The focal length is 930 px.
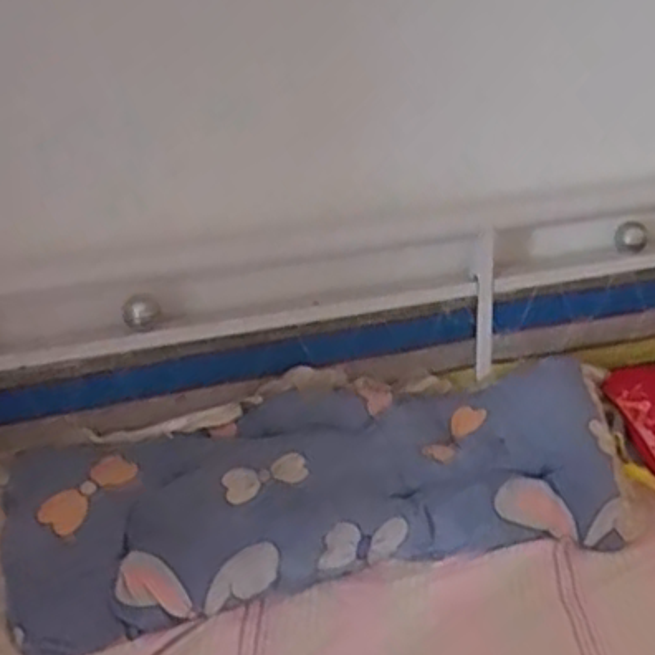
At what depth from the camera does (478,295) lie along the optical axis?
1559mm

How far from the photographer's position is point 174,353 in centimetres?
144.8

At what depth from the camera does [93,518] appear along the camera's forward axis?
1.304 meters

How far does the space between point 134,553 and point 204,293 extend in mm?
408

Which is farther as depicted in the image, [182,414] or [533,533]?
[182,414]

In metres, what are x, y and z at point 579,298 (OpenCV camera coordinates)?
(0.446, -0.051, 1.623)

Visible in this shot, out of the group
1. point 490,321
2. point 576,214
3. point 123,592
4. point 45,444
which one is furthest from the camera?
point 576,214

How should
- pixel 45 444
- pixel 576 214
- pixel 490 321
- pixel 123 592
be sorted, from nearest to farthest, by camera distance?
pixel 123 592 → pixel 45 444 → pixel 490 321 → pixel 576 214

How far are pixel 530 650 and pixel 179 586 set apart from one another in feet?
1.510

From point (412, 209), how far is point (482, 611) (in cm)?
64.8

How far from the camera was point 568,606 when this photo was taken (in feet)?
3.860

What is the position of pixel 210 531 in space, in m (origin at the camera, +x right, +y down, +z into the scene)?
(-0.161, 0.282, 1.287)

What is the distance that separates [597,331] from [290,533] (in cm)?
71.4

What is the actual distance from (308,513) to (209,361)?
11.85 inches

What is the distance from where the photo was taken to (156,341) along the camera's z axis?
1430mm

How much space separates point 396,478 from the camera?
1385mm

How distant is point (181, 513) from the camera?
1.316 m

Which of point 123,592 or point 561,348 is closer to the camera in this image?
point 123,592

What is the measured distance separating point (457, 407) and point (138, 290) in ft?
1.784

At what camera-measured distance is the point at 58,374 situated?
54.66 inches

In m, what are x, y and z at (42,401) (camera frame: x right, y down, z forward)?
(-0.423, 0.109, 1.390)

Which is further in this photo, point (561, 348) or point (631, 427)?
point (561, 348)

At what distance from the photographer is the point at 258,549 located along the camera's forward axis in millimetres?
1260
